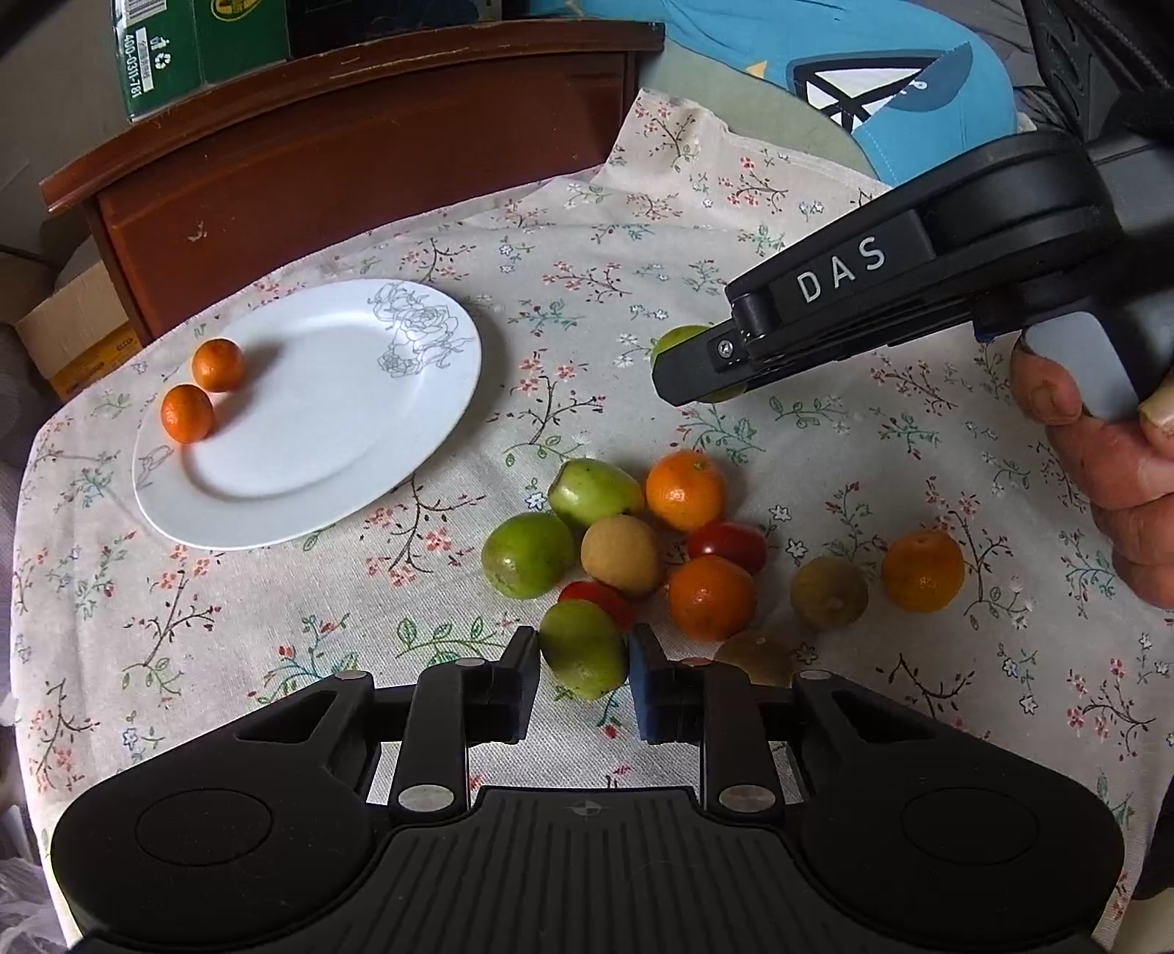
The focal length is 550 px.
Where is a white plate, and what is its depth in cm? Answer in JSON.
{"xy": [360, 376], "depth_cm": 27.4}
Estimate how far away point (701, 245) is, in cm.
37.7
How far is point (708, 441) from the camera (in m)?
0.252
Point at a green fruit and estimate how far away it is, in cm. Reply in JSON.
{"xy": [527, 555], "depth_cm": 18.7}
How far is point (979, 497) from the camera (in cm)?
23.2
